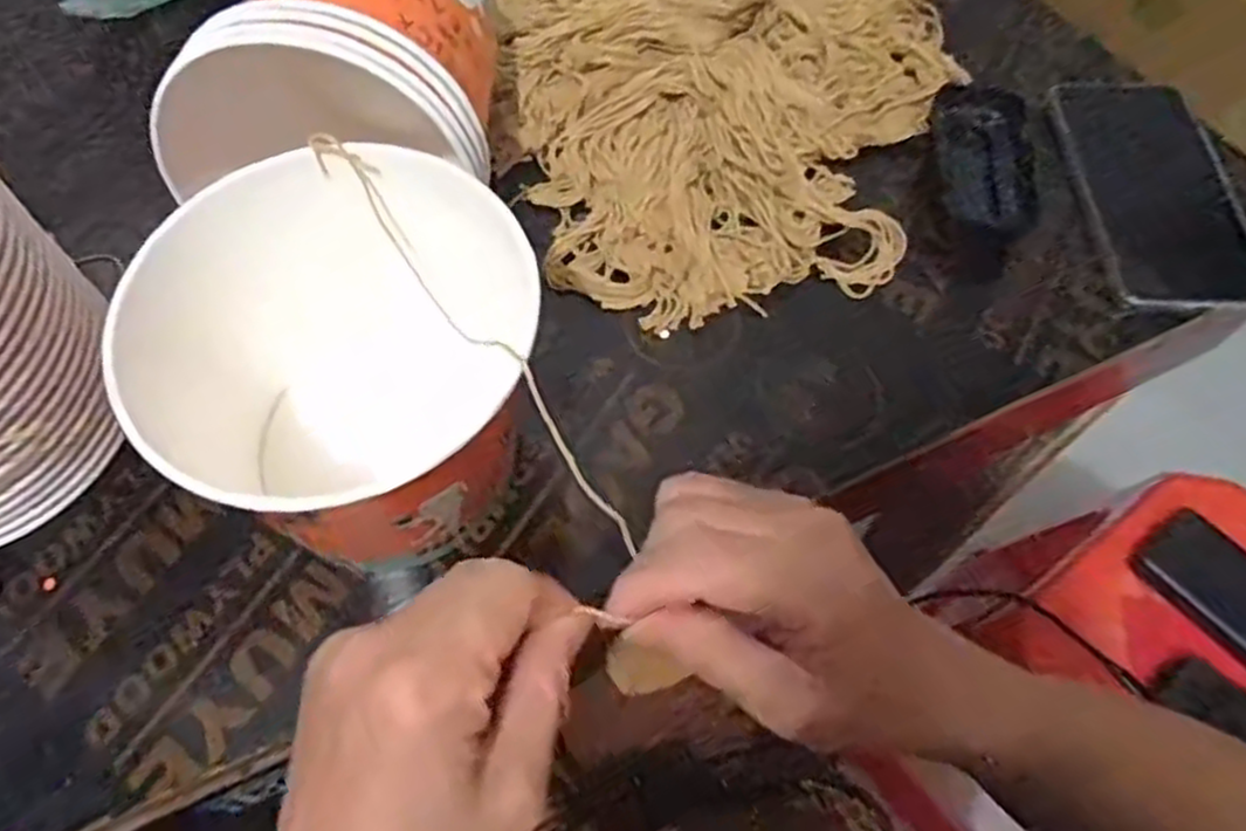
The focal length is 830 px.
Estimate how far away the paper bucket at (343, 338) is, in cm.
38.0
